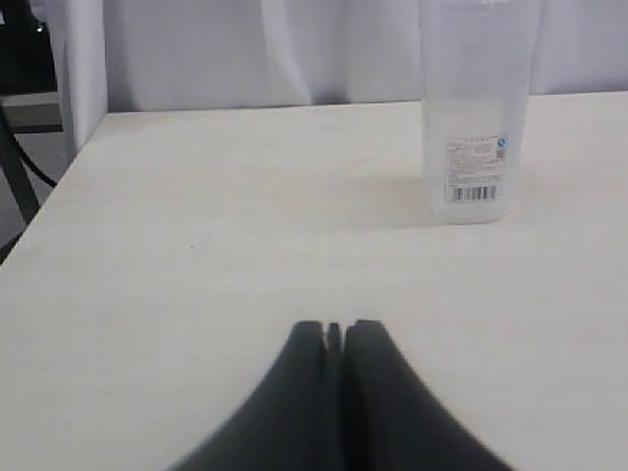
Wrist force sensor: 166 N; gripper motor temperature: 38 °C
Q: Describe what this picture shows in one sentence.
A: A clear container with a white label stands toward the back of a pale tabletop, with a light curtain behind it and dark gripper fingers in the foreground.
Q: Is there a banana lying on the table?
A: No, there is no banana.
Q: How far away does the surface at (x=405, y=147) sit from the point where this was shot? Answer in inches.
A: 23.7 inches
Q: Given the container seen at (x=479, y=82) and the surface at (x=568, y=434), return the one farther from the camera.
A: The container seen at (x=479, y=82)
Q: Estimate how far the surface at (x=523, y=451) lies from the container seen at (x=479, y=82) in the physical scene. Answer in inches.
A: 8.7 inches
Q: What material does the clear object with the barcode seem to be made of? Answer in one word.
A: Plastic
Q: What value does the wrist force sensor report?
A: 166 N
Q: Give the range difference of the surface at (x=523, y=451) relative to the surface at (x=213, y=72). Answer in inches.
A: -13.1 inches
